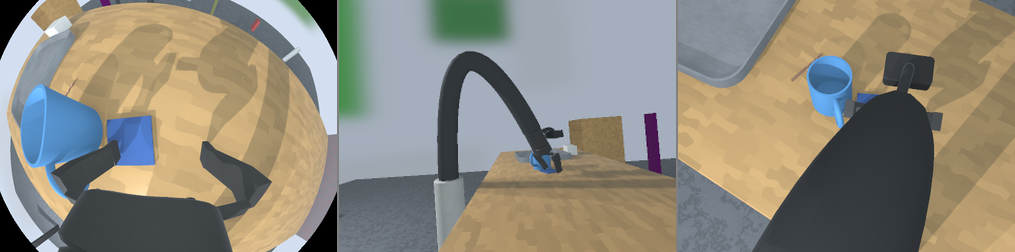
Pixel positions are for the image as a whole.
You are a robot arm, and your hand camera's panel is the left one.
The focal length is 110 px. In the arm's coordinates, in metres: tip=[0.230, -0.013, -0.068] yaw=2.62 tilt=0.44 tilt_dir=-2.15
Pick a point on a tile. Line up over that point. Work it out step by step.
Tile: pixel (132, 140)
Going straight down, the gripper lands at: (159, 149)
Error right in the image: about -0.027 m
Error up in the image: about 0.010 m
Image right, in the arm's axes = (cos(yaw), sin(yaw)) = (cos(2.62), sin(2.62)) = (-0.867, 0.498)
Image up, in the arm's axes = (-sin(yaw), cos(yaw)) = (-0.498, -0.867)
Move = error right * image right + error up * image up = -0.027 * (-0.867, 0.498) + 0.010 * (-0.498, -0.867) = (0.018, -0.022) m
New position = tip + move = (0.230, -0.013) + (0.018, -0.022) = (0.248, -0.035) m
Distance to move = sqrt(0.018^2 + (-0.022)^2) = 0.028 m
Lined up already (within 0.02 m)? 0.028 >= 0.02, so no
